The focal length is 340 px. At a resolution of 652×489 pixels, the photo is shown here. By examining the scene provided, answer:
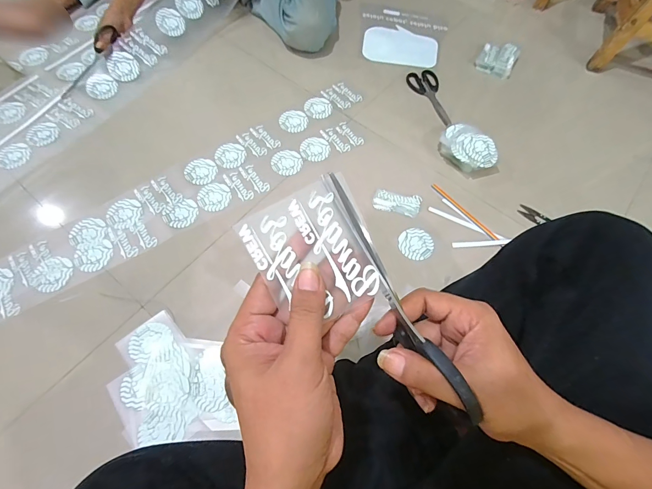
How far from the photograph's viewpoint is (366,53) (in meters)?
0.904

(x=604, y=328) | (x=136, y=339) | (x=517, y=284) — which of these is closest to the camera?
(x=604, y=328)

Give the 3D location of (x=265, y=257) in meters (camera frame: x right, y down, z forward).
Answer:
(-0.042, 0.009, 0.235)

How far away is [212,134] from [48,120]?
1.152 feet

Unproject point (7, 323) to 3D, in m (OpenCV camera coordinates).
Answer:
(-0.536, 0.133, 0.578)

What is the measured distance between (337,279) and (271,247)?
52mm

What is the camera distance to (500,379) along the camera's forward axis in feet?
0.786

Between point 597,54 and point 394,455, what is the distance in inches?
42.65

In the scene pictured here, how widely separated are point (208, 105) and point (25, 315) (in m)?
0.596

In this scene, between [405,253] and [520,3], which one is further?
[520,3]

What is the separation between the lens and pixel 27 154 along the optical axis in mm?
732

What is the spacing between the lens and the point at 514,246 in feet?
1.376

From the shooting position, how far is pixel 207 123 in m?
0.870

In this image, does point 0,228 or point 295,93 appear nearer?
point 0,228

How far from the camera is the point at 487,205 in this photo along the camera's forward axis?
28.56 inches

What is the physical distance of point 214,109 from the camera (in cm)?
87.5

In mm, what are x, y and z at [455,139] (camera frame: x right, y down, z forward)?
(276, -224, 732)

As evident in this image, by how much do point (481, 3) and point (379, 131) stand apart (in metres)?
0.667

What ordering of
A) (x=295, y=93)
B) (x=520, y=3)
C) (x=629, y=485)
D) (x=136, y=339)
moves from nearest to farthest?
(x=629, y=485) → (x=136, y=339) → (x=295, y=93) → (x=520, y=3)

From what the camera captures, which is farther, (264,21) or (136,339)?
(264,21)

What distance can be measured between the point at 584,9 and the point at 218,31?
1060 millimetres

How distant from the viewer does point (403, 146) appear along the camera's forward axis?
77.7cm

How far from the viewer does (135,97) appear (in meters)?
0.829
